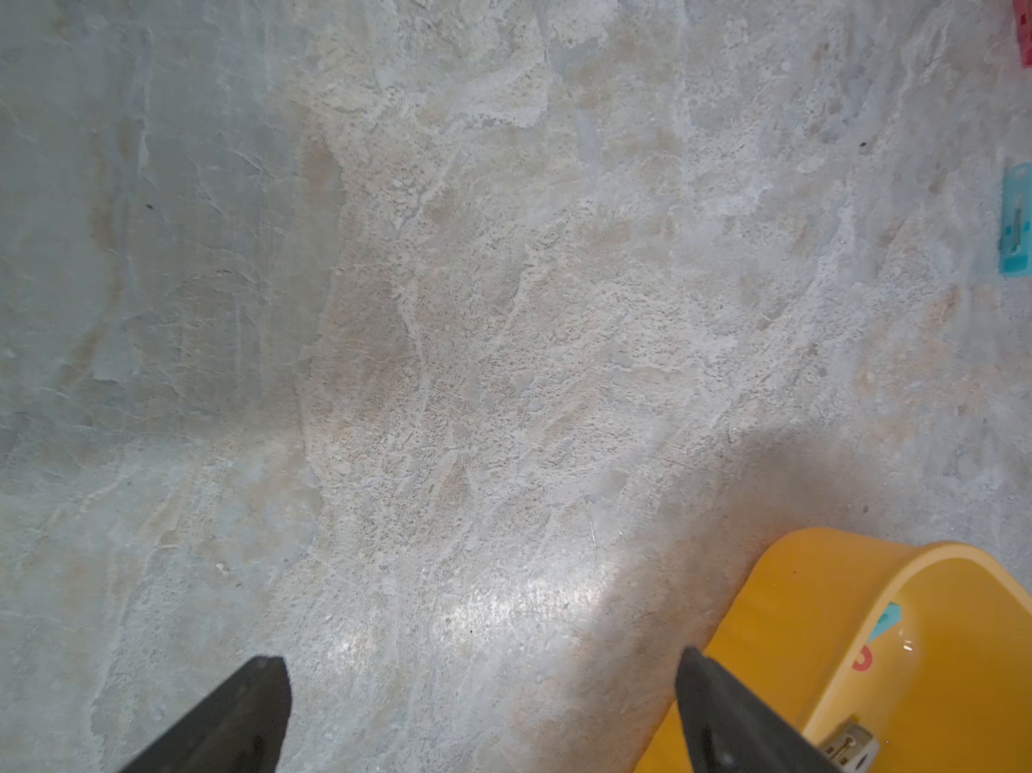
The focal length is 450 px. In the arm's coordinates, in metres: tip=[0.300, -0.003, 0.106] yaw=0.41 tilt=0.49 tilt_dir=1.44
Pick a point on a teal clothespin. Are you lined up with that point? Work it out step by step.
Teal clothespin: pixel (1020, 228)
Where the gripper would land: (426, 530)
Offset right in the picture: about 0.350 m
Offset up in the picture: about 0.145 m
Picture right, in the arm's axes = (cos(yaw), sin(yaw)) = (cos(0.41), sin(0.41)) = (0.917, 0.399)
Picture up, in the arm's axes = (-sin(yaw), cos(yaw)) = (-0.399, 0.917)
Move = offset right * picture right + offset up * picture up = 0.350 * (0.917, 0.399) + 0.145 * (-0.399, 0.917) = (0.263, 0.273) m
Target = tip + move = (0.300, -0.003) + (0.263, 0.273) = (0.563, 0.270) m
Length of the move = sqrt(0.263^2 + 0.273^2) = 0.379 m
Lined up (within 0.02 m)? 0.379 >= 0.02, so no
